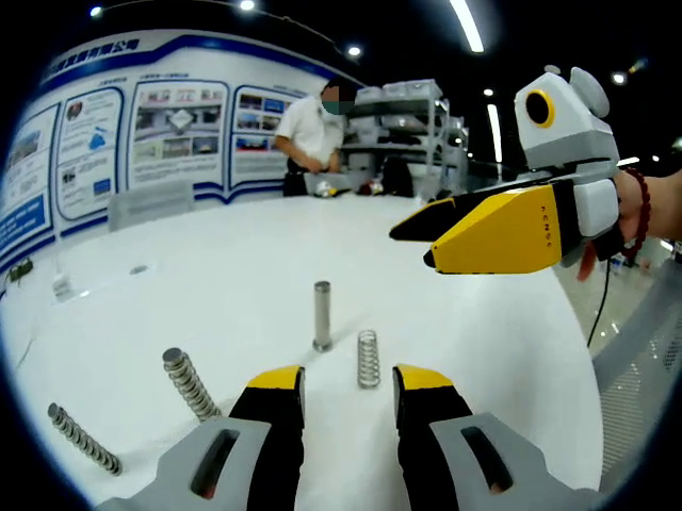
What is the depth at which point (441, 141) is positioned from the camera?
2793 mm

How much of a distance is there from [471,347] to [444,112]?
279.0cm

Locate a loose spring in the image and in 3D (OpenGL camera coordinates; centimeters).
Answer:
(368,358), at (1.7, -7.1, -15.4)

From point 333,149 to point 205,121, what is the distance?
1268mm

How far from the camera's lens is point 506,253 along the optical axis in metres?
0.062

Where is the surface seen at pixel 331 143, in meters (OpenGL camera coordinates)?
(-0.094, 0.821, -1.426)

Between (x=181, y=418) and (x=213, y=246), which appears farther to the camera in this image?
(x=213, y=246)

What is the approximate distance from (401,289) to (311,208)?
65.7 centimetres

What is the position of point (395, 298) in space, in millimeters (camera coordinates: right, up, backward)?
(58, -43, -254)

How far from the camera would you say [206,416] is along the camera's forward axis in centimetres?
9.2

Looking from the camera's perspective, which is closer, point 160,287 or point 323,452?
point 323,452

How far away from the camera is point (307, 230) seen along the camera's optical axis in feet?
1.728

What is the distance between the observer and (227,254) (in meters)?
0.352

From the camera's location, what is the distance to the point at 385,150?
92.38 inches

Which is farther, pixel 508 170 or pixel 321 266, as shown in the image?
pixel 508 170

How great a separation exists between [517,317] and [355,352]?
204 millimetres

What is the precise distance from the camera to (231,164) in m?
1.851

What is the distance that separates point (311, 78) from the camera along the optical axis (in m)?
2.122
